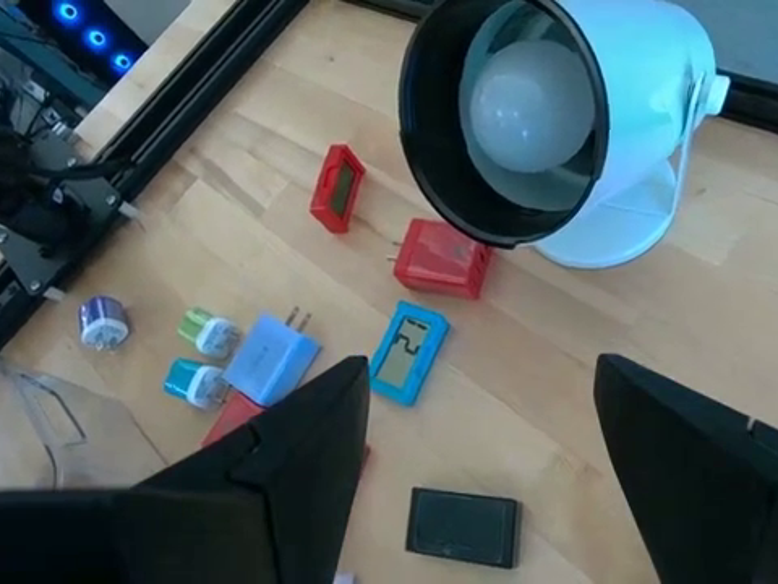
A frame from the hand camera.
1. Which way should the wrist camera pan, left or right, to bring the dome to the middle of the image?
Right.
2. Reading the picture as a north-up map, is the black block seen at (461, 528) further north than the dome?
No.
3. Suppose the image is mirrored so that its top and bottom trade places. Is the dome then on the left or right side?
Right.
